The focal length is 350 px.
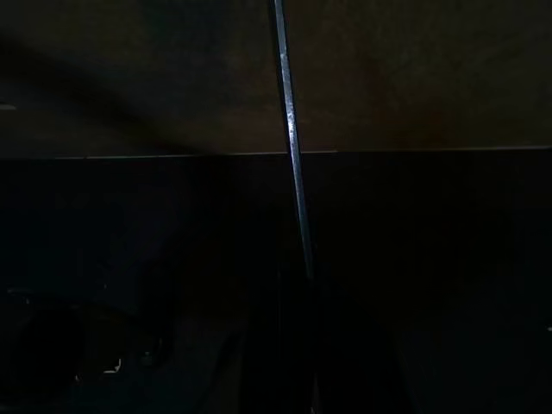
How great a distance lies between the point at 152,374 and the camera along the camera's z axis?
0.583 m

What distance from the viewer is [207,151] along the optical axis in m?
0.640

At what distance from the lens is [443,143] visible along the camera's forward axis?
1.938 ft

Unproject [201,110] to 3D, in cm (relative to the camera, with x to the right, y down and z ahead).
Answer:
(-10.2, -12.4, 47.8)

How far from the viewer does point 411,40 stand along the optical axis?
0.315 meters

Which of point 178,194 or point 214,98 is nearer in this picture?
point 214,98

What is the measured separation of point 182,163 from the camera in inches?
26.25

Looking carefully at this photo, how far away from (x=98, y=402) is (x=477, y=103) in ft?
2.395

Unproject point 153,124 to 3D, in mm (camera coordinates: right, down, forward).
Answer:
(-187, -116, 530)

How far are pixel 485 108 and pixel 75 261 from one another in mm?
712

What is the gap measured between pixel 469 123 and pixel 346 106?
0.200m

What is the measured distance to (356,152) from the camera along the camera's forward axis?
0.626 metres

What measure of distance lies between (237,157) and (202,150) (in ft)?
0.219

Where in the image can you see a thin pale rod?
[290, 137]

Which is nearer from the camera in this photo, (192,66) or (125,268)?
(192,66)

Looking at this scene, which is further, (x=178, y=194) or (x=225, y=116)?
(x=178, y=194)

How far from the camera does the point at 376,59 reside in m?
0.344

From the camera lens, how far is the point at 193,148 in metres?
0.627
